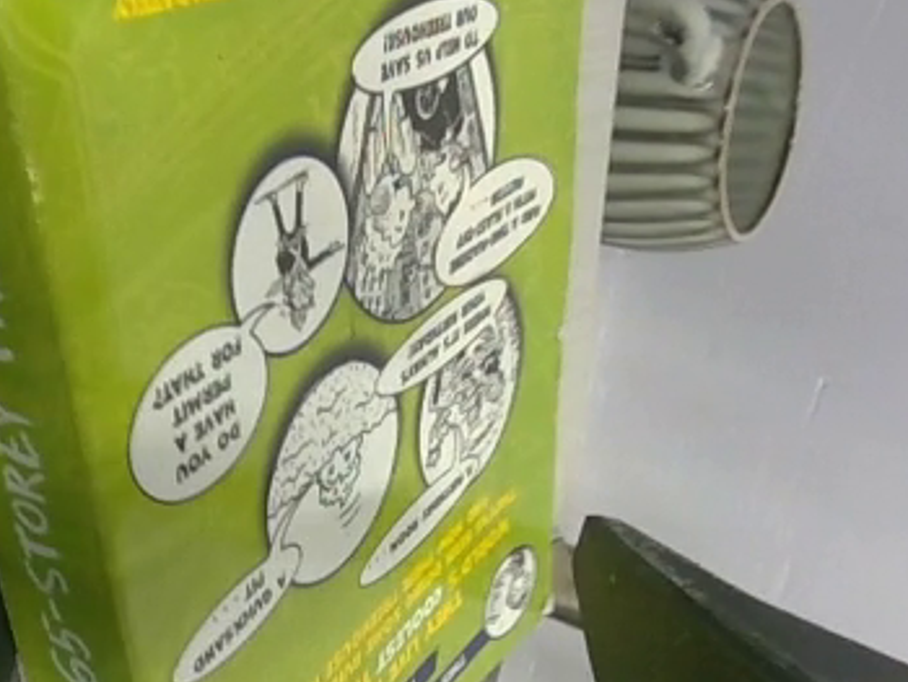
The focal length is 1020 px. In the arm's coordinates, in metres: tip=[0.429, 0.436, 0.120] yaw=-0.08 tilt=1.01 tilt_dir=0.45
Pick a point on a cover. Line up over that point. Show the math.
Cover: pixel (219, 50)
Where the gripper would land: (300, 545)
Gap right in the image ≈ -0.013 m
Gap up in the image ≈ 0.070 m
Image right, in the arm's axes = (cos(yaw), sin(yaw)) = (cos(-0.08), sin(-0.08)) = (0.997, -0.080)
Image up, in the arm's axes = (-sin(yaw), cos(yaw)) = (0.080, 0.997)
Move = gap right · image right + gap up · image up = -0.013 · (0.997, -0.080) + 0.070 · (0.080, 0.997) = (-0.007, 0.071) m
Goal = tip + move = (0.429, 0.436) + (-0.007, 0.071) = (0.422, 0.507) m
Length of the move = √((-0.007)² + 0.071²) = 0.071 m
Already lined up (within 0.02 m)? 0.071 ≥ 0.02, so no
